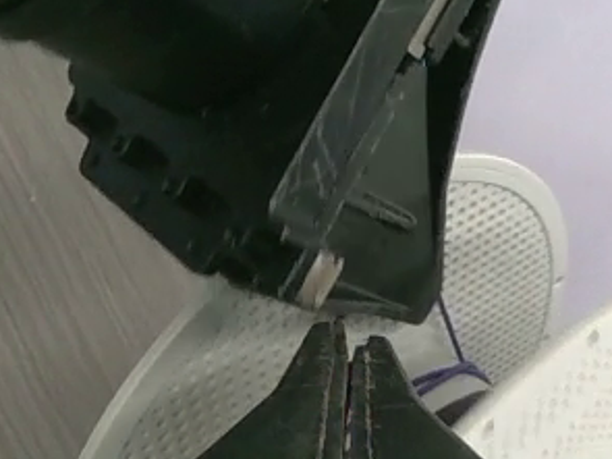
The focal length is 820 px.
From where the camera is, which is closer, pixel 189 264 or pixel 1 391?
pixel 189 264

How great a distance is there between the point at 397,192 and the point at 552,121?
44.2 cm

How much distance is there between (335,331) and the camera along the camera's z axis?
142 mm

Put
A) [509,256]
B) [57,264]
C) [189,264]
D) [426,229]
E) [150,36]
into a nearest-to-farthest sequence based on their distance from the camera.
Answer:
[150,36] < [189,264] < [426,229] < [509,256] < [57,264]

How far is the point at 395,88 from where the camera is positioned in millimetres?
135

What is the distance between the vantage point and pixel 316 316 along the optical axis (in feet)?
0.617

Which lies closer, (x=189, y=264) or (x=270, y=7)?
(x=270, y=7)

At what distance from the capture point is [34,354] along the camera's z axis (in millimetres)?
513

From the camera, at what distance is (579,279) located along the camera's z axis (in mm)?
602

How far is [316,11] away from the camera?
0.128 metres

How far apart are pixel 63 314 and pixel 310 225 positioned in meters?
0.438

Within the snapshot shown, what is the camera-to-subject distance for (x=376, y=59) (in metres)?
0.127

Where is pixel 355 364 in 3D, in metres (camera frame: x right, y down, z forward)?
(0.008, 0.020, 0.122)

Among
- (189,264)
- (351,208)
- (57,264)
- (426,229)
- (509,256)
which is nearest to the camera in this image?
(189,264)

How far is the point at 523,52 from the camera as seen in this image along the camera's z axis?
587mm

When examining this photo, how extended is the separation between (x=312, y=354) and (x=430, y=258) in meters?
0.082

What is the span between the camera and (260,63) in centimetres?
12.8

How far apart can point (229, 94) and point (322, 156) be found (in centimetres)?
1.9

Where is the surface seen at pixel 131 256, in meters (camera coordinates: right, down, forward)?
(-0.123, 0.019, 0.587)

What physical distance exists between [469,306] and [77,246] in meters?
0.380

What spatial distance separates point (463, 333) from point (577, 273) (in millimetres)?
390

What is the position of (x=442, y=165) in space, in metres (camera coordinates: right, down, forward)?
(0.031, -0.014, 0.182)

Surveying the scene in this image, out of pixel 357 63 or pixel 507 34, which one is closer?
pixel 357 63
